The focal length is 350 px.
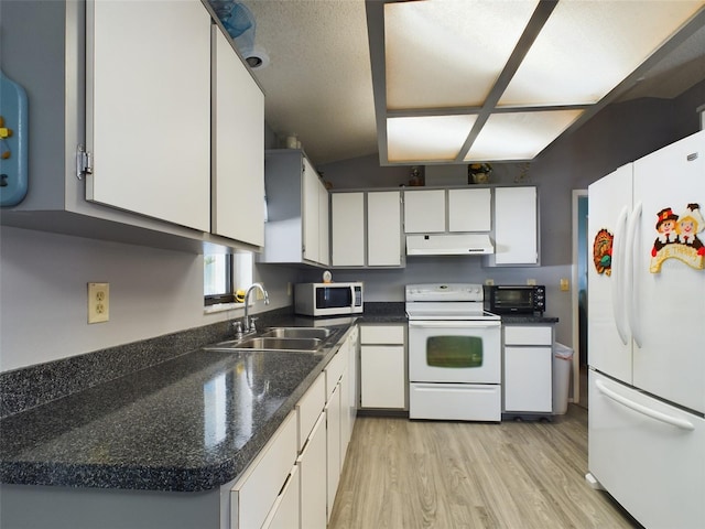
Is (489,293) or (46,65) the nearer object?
(46,65)

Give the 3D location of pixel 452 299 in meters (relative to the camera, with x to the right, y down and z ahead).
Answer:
(0.99, 0.34, 3.52)

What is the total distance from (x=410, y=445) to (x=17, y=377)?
91.6 inches

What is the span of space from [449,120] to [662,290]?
4.12ft

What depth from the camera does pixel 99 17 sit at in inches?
27.1

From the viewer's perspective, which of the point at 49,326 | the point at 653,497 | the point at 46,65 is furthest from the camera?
the point at 653,497

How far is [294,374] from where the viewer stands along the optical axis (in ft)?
3.97

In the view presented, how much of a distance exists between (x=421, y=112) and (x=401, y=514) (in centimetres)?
206

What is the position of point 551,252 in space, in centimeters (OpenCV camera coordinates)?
(196, -11, 348)

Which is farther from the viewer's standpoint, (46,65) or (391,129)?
(391,129)

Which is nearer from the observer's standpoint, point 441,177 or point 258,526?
point 258,526

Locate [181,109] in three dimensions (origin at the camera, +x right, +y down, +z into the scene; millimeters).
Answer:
(-464, -419, 959)

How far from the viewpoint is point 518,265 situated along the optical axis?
128 inches

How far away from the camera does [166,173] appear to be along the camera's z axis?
2.97 ft

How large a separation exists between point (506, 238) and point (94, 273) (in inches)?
121

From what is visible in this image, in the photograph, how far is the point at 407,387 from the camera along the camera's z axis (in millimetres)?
3012

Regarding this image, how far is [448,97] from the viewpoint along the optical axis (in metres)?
1.71

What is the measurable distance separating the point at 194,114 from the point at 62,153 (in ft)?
1.50

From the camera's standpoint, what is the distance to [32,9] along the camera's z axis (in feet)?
2.12

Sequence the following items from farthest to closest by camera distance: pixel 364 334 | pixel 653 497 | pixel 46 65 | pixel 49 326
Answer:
1. pixel 364 334
2. pixel 653 497
3. pixel 49 326
4. pixel 46 65

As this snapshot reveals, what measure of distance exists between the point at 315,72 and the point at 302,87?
18cm

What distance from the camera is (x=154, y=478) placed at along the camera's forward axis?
0.60m

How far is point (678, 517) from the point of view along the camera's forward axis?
4.63 ft
